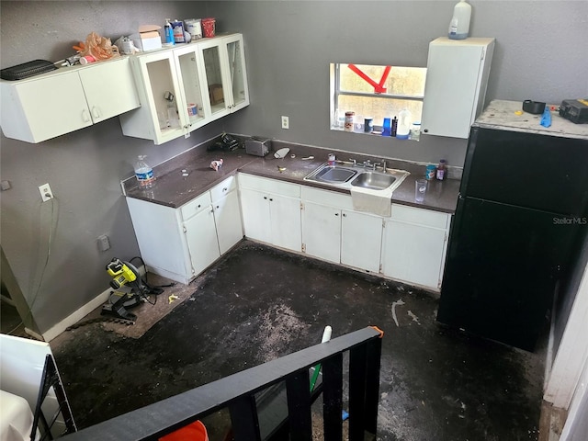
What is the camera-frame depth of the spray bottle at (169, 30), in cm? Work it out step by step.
Edge pixels: (167, 19), (170, 45)
Real size parallel to the image plane ~ 19.4 cm
Size in the image = sqrt((170 - 167)**2 + (45 - 19)**2) = 26 px
Focal length ~ 420 px
Depth = focal length * real size / size in the image = 420 * 19.4 / 26 = 313.4 cm
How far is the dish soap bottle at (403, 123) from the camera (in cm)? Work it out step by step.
Edge pixels: (404, 109), (402, 139)
Real size parallel to the image plane ~ 24.4 cm
Size in the image = sqrt((404 - 402)**2 + (139 - 109)**2) = 30 px
Depth = focal length * real size / size in the image = 420 * 24.4 / 30 = 341.6 cm
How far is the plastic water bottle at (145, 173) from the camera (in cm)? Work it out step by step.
Edge pixels: (140, 155), (146, 187)
Real size parallel to the image plane ~ 27.3 cm
Size in the image = sqrt((146 - 140)**2 + (187 - 155)**2) = 33 px
Depth = focal length * real size / size in the image = 420 * 27.3 / 33 = 347.5 cm
